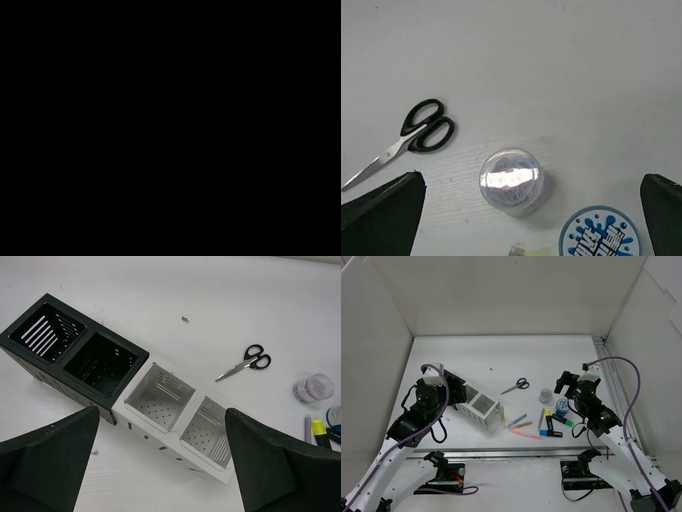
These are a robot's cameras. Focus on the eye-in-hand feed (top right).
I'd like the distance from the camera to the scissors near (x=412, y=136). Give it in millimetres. 439 mm
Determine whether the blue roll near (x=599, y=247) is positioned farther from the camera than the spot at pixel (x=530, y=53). no
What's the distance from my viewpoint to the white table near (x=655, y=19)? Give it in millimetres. 408 mm
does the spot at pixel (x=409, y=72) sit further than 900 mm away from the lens no
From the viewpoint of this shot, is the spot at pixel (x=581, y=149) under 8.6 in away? no
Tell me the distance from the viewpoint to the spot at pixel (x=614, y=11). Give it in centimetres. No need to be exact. 43 cm
